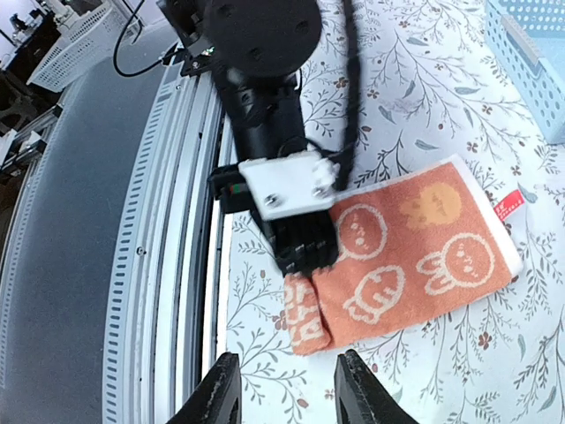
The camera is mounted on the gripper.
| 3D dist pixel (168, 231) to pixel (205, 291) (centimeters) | 8.3 |
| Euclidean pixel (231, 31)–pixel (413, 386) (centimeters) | 28.0 |
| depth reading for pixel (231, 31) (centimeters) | 12.3 |
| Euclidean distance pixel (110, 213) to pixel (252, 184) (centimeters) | 32.0 |
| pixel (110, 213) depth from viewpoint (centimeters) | 38.5 |
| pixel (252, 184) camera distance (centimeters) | 16.6 |
